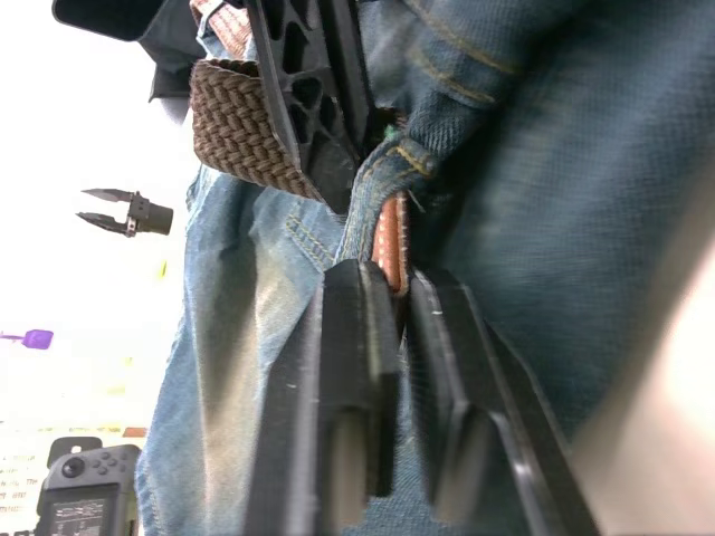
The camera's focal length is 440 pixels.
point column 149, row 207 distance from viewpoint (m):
0.746
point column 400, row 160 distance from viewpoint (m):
0.105
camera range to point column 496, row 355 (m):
0.066
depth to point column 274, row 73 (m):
0.121
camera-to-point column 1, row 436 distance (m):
0.535
